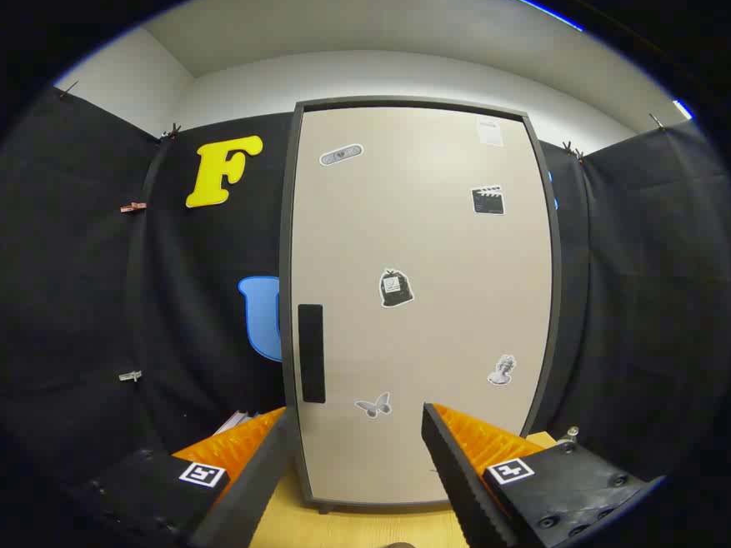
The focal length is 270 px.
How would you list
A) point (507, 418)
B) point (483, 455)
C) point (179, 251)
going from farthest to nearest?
point (179, 251) → point (507, 418) → point (483, 455)

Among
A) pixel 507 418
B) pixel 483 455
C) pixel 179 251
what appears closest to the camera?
pixel 483 455

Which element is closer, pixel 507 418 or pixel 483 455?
pixel 483 455

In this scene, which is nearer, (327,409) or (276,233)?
(327,409)

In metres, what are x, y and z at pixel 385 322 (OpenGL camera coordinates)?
(0.024, -0.067, -0.324)

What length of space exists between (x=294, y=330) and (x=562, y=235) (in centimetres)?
107.8

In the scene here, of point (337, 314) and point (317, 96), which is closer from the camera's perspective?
point (337, 314)

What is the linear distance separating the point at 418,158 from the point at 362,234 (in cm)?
14.1

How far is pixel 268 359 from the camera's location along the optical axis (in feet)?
2.633

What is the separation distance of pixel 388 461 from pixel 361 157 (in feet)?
1.658

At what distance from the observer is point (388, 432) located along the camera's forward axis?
32.1 centimetres

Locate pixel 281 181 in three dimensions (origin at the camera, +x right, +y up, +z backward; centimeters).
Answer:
(-27.7, 35.7, -83.6)

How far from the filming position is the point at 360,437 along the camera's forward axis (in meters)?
0.322

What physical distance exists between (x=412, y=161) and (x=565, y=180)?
1043 mm

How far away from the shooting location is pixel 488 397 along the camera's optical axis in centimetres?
31.4

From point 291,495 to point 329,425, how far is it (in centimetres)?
39.9

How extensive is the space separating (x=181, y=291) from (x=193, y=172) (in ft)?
1.663

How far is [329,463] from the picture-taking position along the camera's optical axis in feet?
1.063

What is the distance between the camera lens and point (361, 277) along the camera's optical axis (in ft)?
1.072

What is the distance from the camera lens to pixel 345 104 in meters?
0.324

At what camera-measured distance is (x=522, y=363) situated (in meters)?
0.311

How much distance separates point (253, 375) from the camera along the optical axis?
795 millimetres

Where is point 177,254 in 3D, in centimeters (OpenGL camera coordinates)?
(-65.7, 9.3, -79.4)
